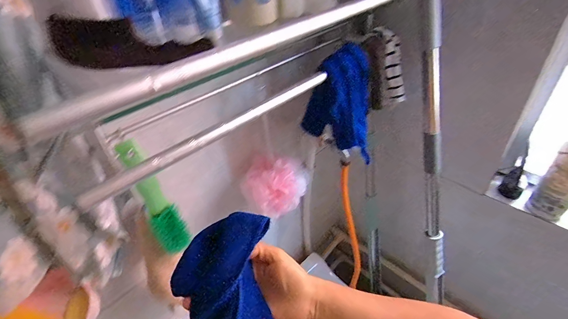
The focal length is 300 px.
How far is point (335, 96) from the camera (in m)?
0.52
